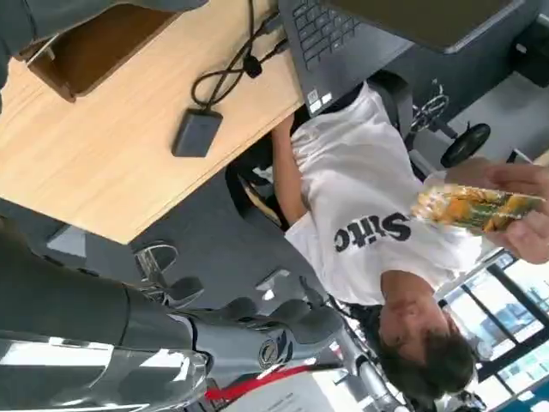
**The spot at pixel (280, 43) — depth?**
approximately 46.1 centimeters

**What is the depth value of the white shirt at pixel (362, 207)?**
approximately 88.0 centimeters

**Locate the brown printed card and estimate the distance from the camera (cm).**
can't see any brown printed card

